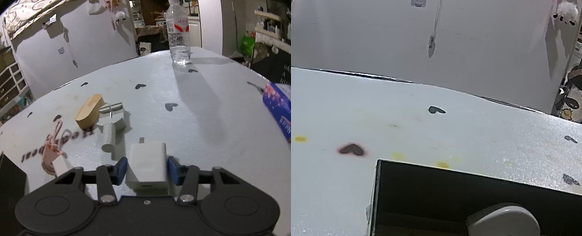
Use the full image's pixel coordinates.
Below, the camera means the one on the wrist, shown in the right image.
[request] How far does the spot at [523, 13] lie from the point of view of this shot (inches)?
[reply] about 50.3 in
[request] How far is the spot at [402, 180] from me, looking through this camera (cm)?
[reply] about 22.2 cm
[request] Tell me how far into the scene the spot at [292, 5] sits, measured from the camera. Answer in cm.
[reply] about 116.8 cm
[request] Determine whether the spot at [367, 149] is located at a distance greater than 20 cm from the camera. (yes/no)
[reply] yes
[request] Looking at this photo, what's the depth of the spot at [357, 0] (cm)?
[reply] about 120.6 cm
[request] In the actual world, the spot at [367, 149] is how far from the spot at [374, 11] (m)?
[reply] about 0.983 m
